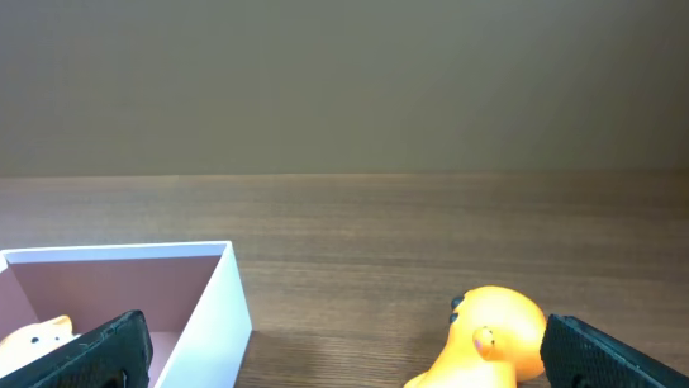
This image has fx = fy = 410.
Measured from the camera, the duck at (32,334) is thirty-one centimetres away.
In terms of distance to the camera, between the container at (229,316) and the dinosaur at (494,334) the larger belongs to the container.
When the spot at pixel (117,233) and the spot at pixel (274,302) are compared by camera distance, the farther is the spot at pixel (117,233).
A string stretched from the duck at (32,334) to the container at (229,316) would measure fifteen centimetres.
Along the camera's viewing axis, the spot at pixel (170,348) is thirty-five centimetres out.
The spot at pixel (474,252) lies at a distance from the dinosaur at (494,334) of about eighteen centimetres.
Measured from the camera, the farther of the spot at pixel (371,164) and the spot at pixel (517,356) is the spot at pixel (371,164).
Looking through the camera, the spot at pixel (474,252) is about forty-four centimetres away.
